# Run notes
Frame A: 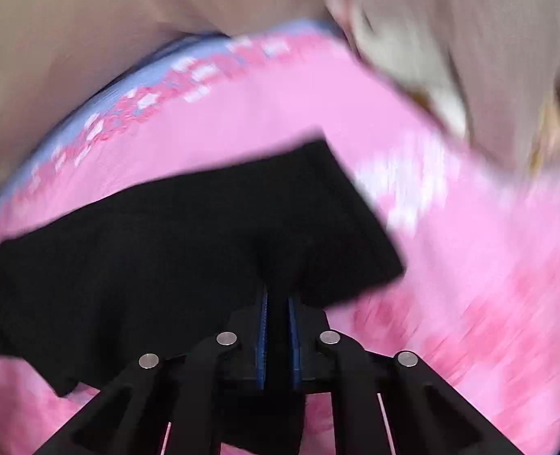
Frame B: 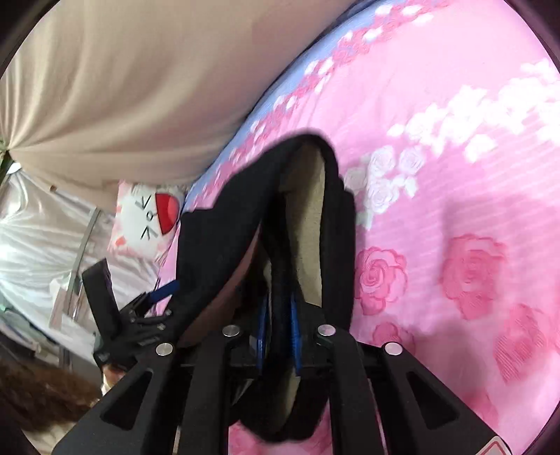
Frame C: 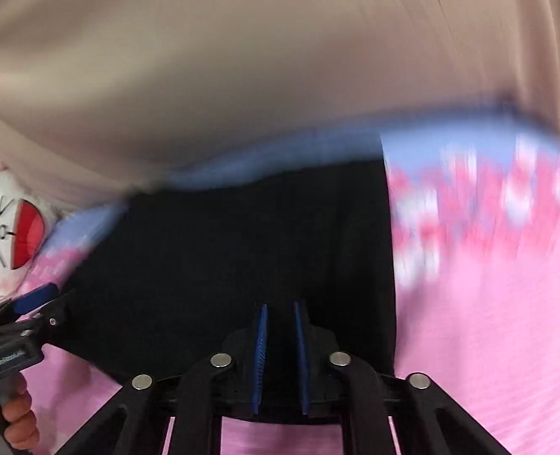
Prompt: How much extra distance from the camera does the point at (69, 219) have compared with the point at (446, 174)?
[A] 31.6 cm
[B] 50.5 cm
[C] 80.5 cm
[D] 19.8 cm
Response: A

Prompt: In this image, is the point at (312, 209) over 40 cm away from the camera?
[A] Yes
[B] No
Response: B

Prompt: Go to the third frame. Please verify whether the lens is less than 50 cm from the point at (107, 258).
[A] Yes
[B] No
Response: A

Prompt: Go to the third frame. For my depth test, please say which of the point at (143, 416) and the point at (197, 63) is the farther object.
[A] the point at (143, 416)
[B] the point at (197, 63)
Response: B

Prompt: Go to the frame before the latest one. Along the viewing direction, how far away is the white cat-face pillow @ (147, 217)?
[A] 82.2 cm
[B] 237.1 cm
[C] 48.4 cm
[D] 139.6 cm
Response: A

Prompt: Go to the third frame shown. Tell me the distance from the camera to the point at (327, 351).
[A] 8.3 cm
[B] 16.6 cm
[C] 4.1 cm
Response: A

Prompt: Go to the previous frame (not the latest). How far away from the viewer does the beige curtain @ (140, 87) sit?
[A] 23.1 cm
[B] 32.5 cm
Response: B

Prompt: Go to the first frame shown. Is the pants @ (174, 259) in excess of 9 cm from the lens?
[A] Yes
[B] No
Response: A

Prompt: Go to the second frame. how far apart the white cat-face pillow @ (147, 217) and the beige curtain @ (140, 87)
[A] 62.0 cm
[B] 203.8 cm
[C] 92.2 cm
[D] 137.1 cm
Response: A

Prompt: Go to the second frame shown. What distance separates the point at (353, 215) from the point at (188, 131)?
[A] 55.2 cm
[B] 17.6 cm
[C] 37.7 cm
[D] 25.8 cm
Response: A

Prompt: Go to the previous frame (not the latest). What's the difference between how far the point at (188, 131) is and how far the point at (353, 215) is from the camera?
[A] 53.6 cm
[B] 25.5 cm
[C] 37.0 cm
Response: C

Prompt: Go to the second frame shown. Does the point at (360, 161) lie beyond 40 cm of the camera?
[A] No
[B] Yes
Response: A

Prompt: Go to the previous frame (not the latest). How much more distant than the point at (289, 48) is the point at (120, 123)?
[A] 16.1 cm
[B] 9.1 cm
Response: B

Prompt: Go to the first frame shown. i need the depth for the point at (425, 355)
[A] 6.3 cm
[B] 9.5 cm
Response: B

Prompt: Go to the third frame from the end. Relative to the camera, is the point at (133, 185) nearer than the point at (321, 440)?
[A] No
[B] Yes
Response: A

